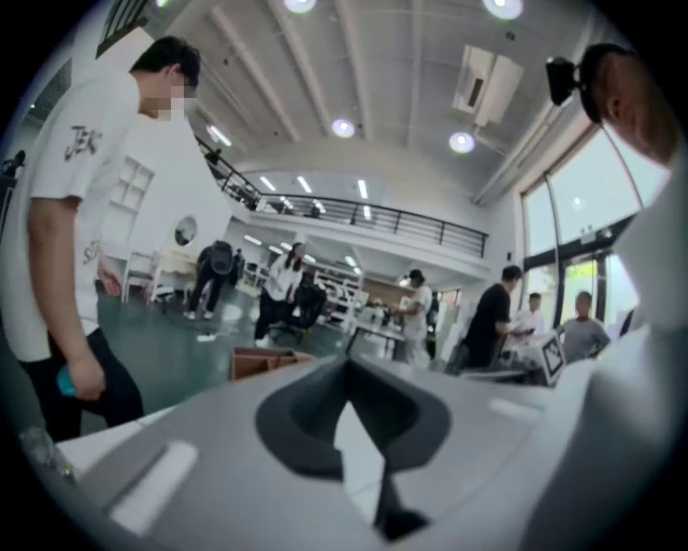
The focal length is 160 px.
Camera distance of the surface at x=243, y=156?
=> roughly 6.0 metres
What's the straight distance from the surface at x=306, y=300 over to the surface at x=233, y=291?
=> roughly 3.7 metres
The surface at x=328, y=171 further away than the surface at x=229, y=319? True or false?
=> true
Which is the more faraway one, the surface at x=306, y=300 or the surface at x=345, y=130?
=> the surface at x=345, y=130
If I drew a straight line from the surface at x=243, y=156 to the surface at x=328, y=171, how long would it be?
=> roughly 4.9 metres
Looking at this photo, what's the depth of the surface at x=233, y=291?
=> roughly 4.6 metres
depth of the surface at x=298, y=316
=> roughly 2.4 metres
